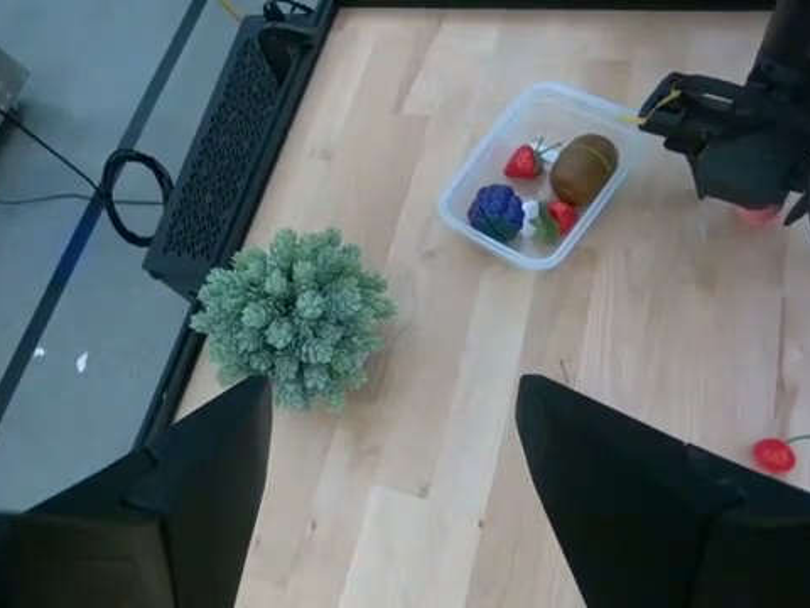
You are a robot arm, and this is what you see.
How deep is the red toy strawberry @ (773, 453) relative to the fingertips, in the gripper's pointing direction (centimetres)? 23 cm along the approach axis.
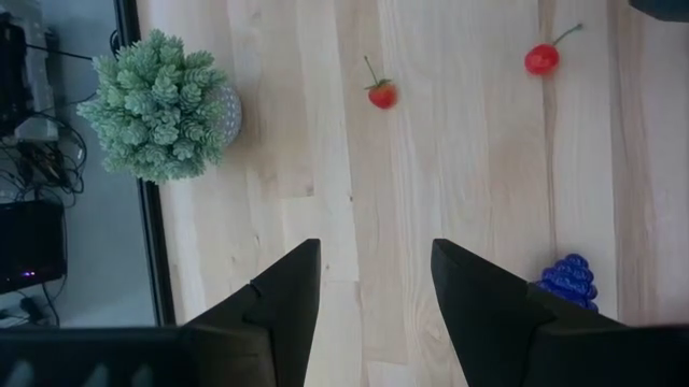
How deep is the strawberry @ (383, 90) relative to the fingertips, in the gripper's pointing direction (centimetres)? 26 cm along the approach axis.
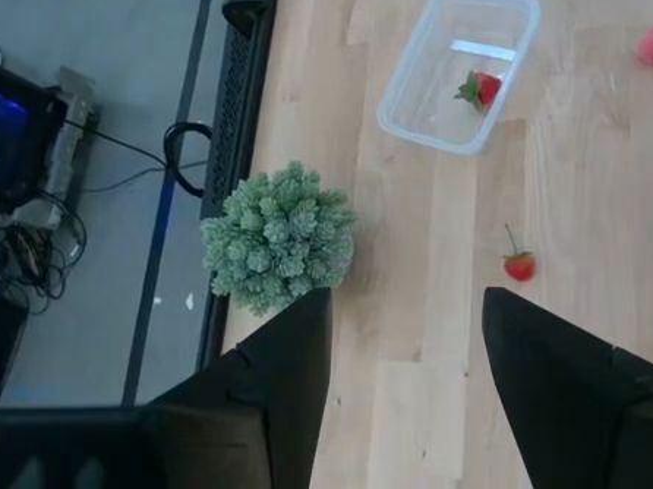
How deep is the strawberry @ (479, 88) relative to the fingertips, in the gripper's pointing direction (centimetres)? 40 cm along the approach axis.
